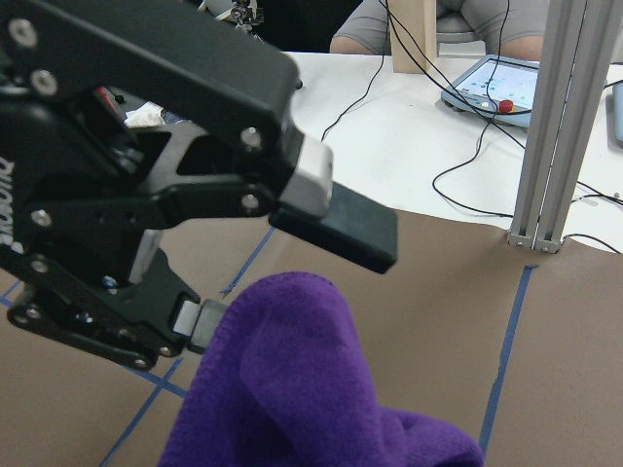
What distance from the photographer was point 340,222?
0.19m

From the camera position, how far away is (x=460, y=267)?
640 mm

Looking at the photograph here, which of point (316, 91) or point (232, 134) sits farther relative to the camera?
point (316, 91)

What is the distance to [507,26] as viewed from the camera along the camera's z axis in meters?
1.22

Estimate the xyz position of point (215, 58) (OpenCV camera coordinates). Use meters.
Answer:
(-0.033, -0.058, 0.152)

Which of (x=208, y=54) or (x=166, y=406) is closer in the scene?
(x=208, y=54)

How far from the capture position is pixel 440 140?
3.301ft

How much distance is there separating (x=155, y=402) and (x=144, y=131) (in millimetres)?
502

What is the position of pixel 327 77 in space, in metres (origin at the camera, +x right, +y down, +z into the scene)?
(0.043, -0.450, 1.307)

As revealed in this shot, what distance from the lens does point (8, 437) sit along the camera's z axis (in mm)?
602

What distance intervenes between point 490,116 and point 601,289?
1.742 ft

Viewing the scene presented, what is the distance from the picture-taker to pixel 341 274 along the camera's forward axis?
2.218 feet

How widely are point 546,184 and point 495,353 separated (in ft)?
0.70

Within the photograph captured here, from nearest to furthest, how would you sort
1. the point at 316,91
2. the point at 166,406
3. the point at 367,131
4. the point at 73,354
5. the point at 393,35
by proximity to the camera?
the point at 166,406 < the point at 73,354 < the point at 367,131 < the point at 393,35 < the point at 316,91

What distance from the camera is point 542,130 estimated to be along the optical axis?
0.50 meters

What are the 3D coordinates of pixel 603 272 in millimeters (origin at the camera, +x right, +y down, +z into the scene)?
(380, 54, 588)

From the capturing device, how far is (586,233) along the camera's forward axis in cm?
75.9

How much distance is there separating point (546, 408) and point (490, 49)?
111.5 centimetres

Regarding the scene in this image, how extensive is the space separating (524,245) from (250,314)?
0.52 metres

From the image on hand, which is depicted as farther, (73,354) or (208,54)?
(73,354)

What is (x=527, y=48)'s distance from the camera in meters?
1.16

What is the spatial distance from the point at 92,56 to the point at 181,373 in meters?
0.55

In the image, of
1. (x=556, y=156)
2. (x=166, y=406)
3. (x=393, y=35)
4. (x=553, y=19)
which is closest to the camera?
(x=553, y=19)
